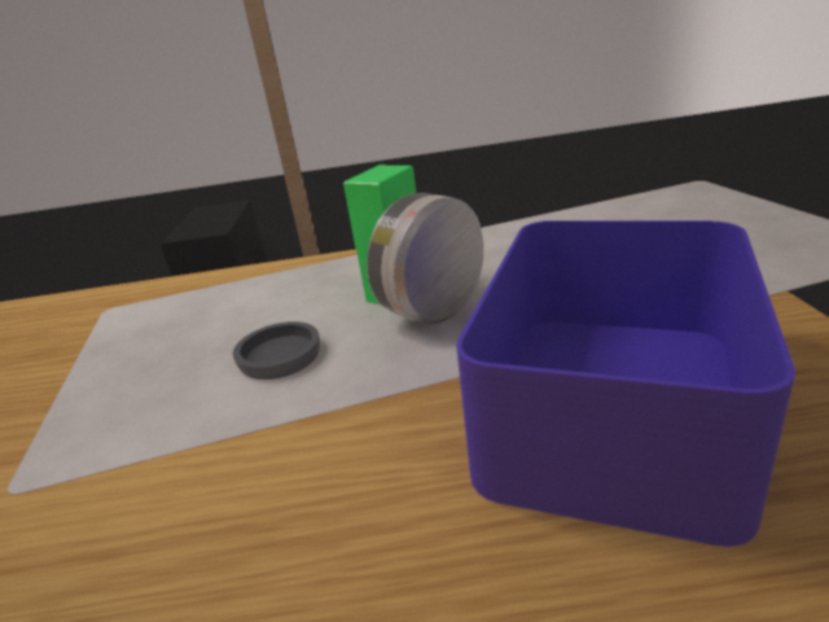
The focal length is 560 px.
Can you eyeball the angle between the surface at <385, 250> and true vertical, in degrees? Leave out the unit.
29
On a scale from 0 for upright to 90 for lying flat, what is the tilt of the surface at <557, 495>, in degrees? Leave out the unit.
0
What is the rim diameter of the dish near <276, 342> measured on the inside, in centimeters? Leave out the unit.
4.7
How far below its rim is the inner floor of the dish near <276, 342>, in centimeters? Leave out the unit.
0.8
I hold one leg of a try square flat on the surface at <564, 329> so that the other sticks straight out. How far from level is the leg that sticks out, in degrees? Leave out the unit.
89
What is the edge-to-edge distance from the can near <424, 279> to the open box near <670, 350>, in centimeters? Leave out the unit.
5.0
